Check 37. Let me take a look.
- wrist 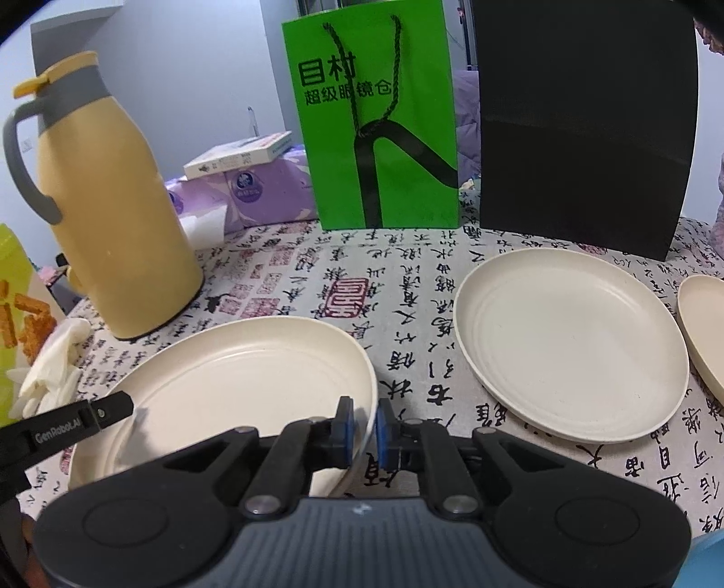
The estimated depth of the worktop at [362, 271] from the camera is 13.5 inches.
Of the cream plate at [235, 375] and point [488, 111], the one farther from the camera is point [488, 111].
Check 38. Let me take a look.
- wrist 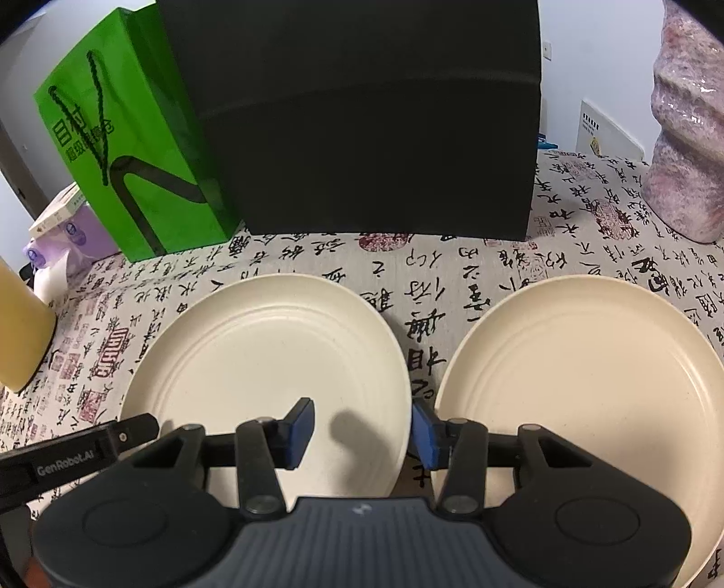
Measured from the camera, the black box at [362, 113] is 7.7 inches away.
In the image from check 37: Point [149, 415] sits 7.4 inches from the camera.
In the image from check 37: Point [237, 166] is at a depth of 15.1 inches.
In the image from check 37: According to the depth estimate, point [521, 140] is 11.5 inches from the camera.
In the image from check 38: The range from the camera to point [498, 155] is 7.6 inches.
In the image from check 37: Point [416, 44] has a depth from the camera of 9.8 inches.
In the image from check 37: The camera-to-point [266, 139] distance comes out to 15.7 inches.
